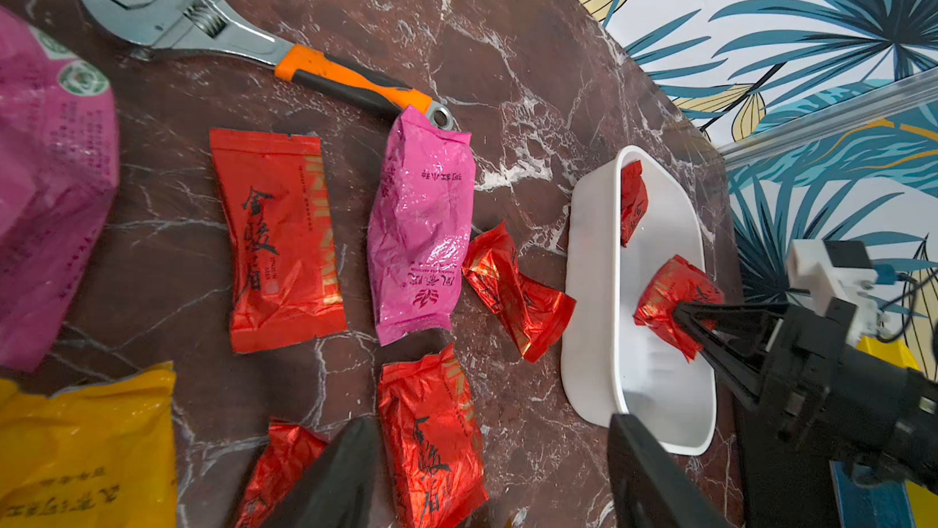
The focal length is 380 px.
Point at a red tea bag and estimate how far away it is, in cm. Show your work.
Pixel: (426, 404)
Edges: (387, 460), (481, 443)
Size in pixels = sqrt((481 - 387)**2 + (460 - 443)**2) = 96 px
Actual size ~ 5.5 cm
Depth = focal length * actual size / size in pixels = 380 * 5.5 / 96 = 21.8 cm
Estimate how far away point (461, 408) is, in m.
0.234
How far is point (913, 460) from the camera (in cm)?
21.3
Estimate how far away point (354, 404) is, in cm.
21.7
